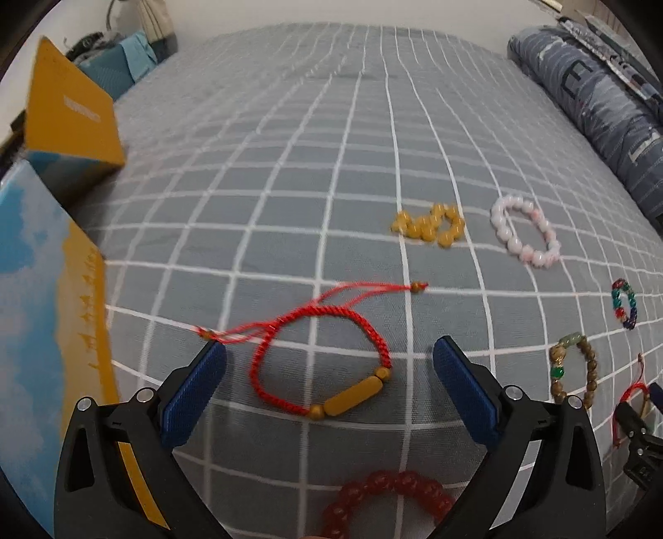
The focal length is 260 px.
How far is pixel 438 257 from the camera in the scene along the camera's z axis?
147 mm

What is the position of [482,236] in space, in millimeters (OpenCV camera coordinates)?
(108, -25, 156)

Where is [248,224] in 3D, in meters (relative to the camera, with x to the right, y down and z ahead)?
(-0.055, -0.032, 0.163)

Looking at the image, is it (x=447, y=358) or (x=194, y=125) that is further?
(x=194, y=125)

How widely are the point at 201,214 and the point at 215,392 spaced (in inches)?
4.96

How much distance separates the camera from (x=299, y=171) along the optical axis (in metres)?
0.194

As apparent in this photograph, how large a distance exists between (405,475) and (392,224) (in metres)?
0.146

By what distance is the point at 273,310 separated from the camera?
132mm

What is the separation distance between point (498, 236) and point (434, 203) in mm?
55

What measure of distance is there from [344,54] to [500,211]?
2.003ft

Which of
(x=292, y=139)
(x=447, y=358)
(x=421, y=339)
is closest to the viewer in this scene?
(x=447, y=358)

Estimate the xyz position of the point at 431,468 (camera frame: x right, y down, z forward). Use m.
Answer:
(0.049, 0.095, 0.089)

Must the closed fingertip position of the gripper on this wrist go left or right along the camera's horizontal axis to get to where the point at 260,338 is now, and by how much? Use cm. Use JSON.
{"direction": "left", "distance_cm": 3.5}

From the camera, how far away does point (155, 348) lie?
0.119 metres

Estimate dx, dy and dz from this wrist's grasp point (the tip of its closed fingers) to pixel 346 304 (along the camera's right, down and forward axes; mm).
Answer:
(9, -18, 2)

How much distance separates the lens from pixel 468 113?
298 millimetres

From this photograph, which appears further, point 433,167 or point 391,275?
point 433,167

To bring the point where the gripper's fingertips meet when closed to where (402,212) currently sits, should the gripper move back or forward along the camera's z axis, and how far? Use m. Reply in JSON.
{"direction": "forward", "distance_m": 0.032}

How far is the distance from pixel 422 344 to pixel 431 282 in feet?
0.123

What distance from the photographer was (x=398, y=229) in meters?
0.158

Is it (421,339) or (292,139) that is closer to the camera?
(421,339)

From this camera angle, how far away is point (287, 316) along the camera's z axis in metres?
0.129

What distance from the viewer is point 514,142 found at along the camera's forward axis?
25.5 centimetres

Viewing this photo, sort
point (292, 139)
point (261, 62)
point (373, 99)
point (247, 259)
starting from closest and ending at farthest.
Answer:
point (247, 259) → point (292, 139) → point (373, 99) → point (261, 62)

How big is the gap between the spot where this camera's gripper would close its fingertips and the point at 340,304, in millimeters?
19

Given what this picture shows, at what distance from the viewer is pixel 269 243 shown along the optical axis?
0.155m

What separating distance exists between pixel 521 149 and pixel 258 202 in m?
0.347
